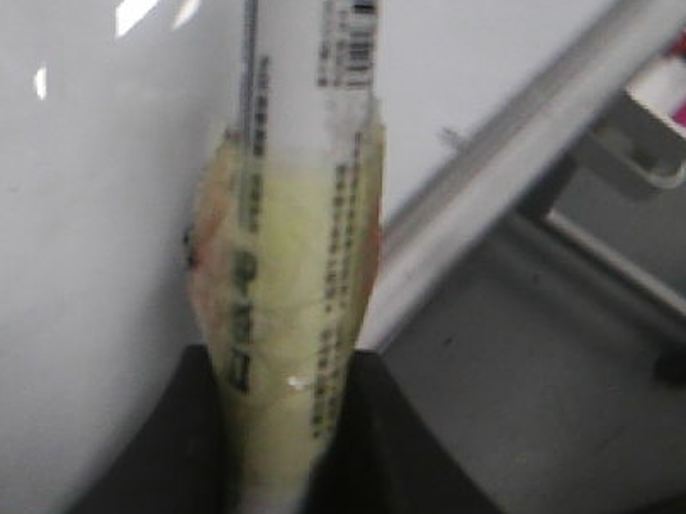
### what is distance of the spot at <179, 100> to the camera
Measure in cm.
15.2

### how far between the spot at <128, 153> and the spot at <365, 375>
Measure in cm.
6.9

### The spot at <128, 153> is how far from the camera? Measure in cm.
14.9

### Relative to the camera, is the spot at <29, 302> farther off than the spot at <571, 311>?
no

